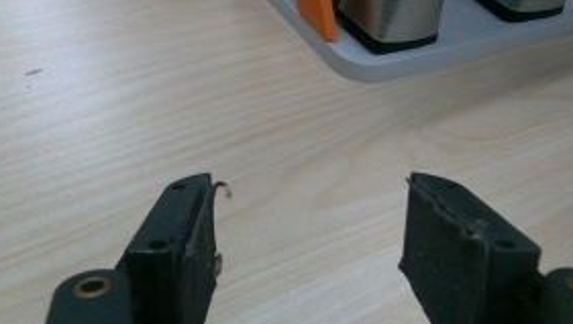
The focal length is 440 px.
Question: I want the one farther from the camera, the point at (272, 96) or the point at (370, 170). Tell me briefly.
Answer: The point at (272, 96) is further.

Question: Guess how far the point at (196, 3) is from the lens. Tell me briefly.
Answer: Maybe 31.7 cm.

Question: From where this photo was taken, how far away is the point at (423, 241)? Tell me briefly.
Answer: 9.3 cm, roughly.

Question: The point at (137, 251) vs the point at (23, 94), which is nearer the lens? Tell me briefly.
Answer: It looks like the point at (137, 251) is nearer.

